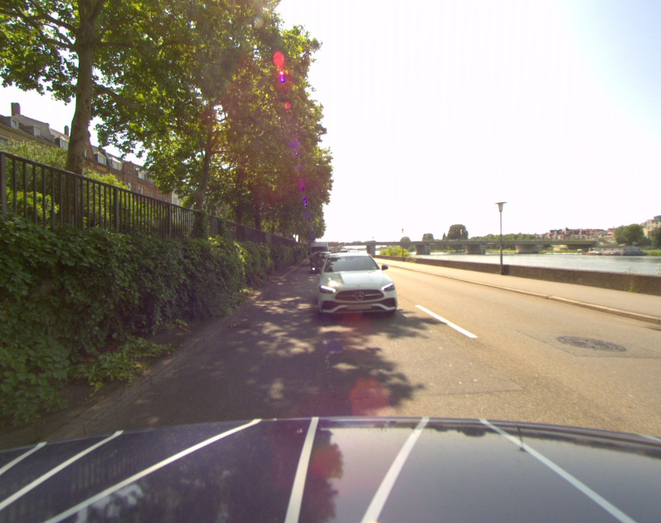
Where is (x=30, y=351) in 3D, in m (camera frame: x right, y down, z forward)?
(-3.21, 0.95, 3.36)

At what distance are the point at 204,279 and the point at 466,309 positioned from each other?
22.7ft

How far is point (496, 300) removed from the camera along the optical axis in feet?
35.5

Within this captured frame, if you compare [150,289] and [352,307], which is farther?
[352,307]

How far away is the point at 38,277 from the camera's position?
129 inches

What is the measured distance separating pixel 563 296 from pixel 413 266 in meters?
18.3

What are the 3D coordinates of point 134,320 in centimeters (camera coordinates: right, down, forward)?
(-322, 96, 522)

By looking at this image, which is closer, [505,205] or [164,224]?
[164,224]

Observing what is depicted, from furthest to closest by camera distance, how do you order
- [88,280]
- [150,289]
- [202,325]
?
[202,325]
[150,289]
[88,280]

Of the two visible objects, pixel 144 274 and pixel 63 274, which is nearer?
pixel 63 274

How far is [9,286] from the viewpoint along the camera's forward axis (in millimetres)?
2967

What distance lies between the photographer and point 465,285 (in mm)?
15407

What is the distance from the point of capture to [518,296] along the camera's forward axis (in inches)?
467

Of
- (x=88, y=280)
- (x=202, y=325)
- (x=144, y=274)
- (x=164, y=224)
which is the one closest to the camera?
(x=88, y=280)

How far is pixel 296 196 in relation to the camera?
102ft

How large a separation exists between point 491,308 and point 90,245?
9293 mm

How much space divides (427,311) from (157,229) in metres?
6.77

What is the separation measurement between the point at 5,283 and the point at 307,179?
890 inches

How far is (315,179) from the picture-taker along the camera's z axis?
85.9 ft

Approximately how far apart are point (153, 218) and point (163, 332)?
2336 millimetres

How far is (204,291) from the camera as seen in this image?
24.6 feet

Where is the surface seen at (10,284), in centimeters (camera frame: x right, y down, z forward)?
(-307, 22, 298)

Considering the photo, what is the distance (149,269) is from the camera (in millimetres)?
5390
